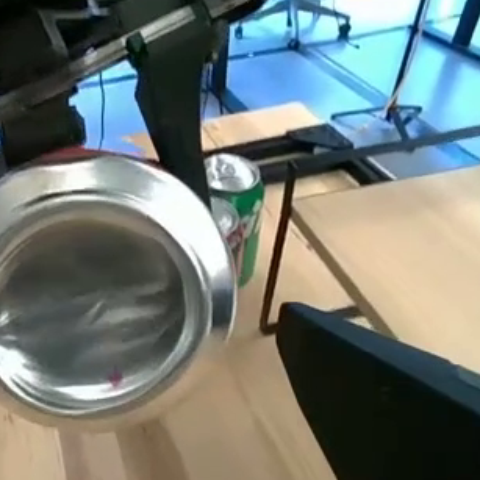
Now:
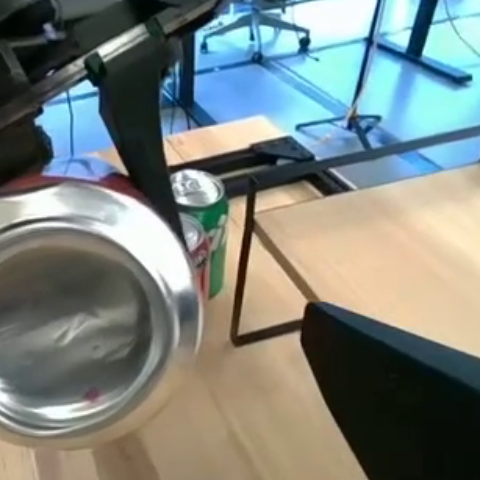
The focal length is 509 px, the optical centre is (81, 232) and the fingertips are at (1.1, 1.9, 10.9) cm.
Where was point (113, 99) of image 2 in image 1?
[152, 80]
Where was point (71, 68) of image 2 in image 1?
[111, 46]
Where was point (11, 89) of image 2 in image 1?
[51, 63]
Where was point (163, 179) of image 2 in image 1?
[197, 162]
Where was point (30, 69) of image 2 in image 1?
[71, 44]
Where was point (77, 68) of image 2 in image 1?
[117, 47]
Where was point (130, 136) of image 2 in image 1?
[166, 119]
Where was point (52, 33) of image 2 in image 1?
[95, 9]
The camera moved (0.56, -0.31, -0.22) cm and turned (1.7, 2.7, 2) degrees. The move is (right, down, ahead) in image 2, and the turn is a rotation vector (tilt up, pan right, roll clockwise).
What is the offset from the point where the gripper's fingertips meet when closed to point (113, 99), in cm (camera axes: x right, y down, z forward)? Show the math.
Same point in image 1: (152, 80)
Lens distortion: small
With the camera's turn undone = (152, 80) rotated by (-1.7, -2.7, -2) degrees = (122, 95)
Disparity in x = 122 − 113 = 9 px, too small to triangulate
Depth ≈ 17.0 cm
Right of the camera = (x − centre x) × depth ÷ focal length = (113 − 81) × 17.0 ÷ 509 = 1.1 cm
Down from the camera = (y − centre y) × depth ÷ focal length = (99 − 232) × 17.0 ÷ 509 = -4.4 cm
From the fingertips = (right, down, depth) − fingertips = (1.1, -4.4, 17.0) − (1.1, 1.9, 10.9) = (0.0, -6.3, 6.1) cm
Between the fingers? no
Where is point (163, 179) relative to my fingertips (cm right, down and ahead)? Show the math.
Same point in image 1: (197, 162)
Lens distortion: small
With the camera's turn undone = (197, 162) rotated by (-1.7, -2.7, -2) degrees = (169, 174)
Disparity in x = 169 − 163 = 6 px, too small to triangulate
Depth ≈ 18.2 cm
Right of the camera = (x − centre x) × depth ÷ focal length = (163 − 81) × 18.2 ÷ 509 = 2.9 cm
Down from the camera = (y − centre y) × depth ÷ focal length = (179 − 232) × 18.2 ÷ 509 = -1.9 cm
From the fingertips = (right, down, depth) − fingertips = (2.9, -1.9, 18.2) − (1.1, 1.9, 10.9) = (1.8, -3.8, 7.3) cm
Between the fingers? no
